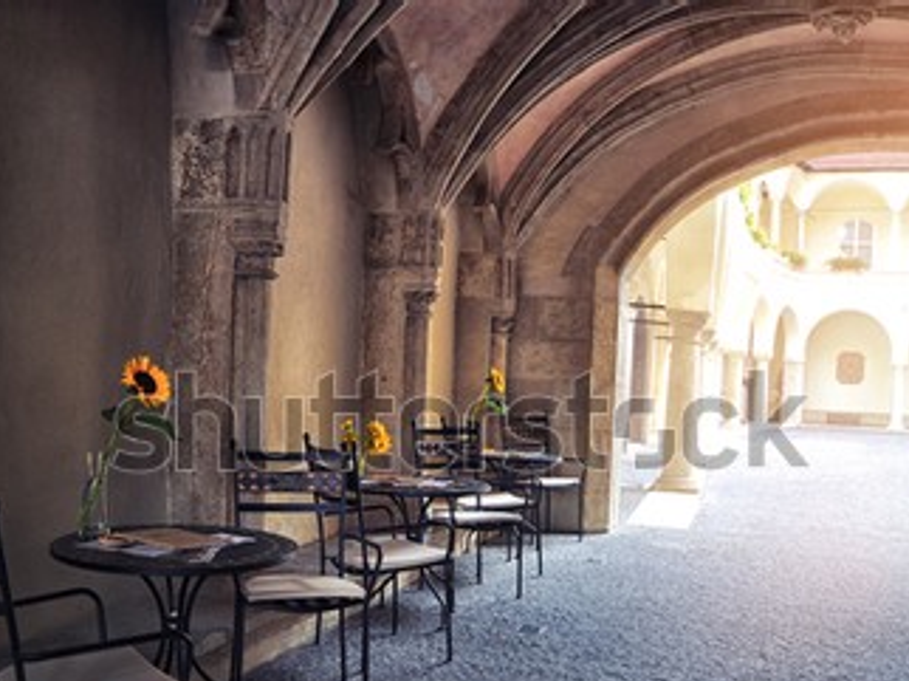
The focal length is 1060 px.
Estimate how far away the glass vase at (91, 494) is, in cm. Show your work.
Edge pixels: (95, 452), (92, 537)
Actual size ~ 25.1 cm
Size in pixels = sqrt((95 - 92)**2 + (537 - 452)**2) = 85 px
Depth = focal length * actual size / size in pixels = 1060 * 25.1 / 85 = 313.0 cm
